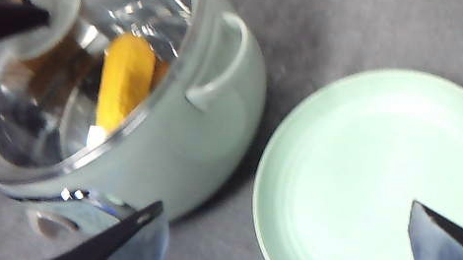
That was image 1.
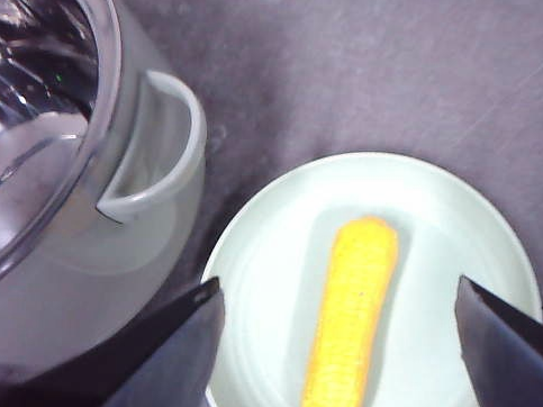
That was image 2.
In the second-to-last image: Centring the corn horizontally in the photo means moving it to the right.
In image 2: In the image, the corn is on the right.
